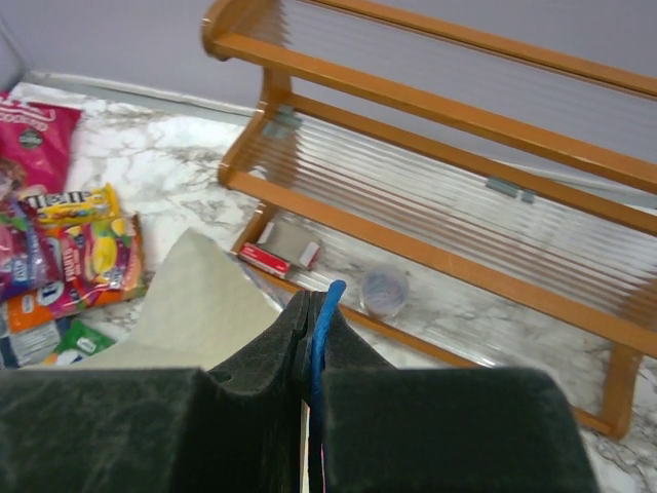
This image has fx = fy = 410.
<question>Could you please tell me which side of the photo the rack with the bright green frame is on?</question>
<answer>The right, but its frame is orange-brown.</answer>
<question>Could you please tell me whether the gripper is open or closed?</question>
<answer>The gripper looks closed, with its dark fingers meeting in the middle.</answer>
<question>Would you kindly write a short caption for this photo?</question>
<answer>Colourful packets and a rack on a marbled surface</answer>
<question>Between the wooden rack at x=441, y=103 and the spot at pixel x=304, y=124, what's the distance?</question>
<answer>20.8cm</answer>
